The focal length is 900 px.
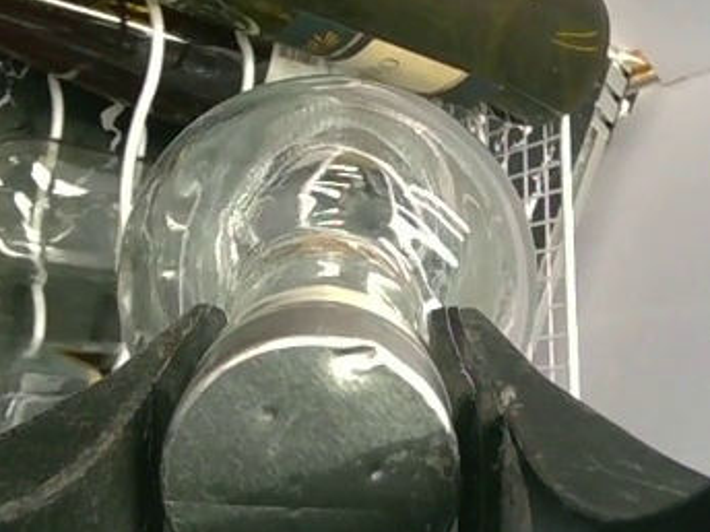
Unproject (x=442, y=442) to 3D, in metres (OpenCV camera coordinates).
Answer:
(0.009, 0.017, 0.087)

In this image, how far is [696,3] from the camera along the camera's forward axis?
2.174 feet

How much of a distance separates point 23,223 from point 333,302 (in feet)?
0.813

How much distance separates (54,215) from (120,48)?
0.079 metres

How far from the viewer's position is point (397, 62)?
0.339 meters

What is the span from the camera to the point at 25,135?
401 millimetres

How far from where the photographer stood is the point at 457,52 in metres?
0.344

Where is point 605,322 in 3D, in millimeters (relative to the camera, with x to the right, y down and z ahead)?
(170, 38, 603)

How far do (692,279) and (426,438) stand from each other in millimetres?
528

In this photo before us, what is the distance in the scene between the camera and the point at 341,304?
12.6 centimetres

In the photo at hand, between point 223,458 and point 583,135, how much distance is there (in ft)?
2.052

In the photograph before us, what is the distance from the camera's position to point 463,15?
33.4 cm

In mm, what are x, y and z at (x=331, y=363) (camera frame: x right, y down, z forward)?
(-3, 11, 103)

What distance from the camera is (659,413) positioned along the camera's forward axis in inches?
20.60

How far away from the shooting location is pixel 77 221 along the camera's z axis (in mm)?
350

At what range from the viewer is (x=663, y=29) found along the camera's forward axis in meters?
0.693

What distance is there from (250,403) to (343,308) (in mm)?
27
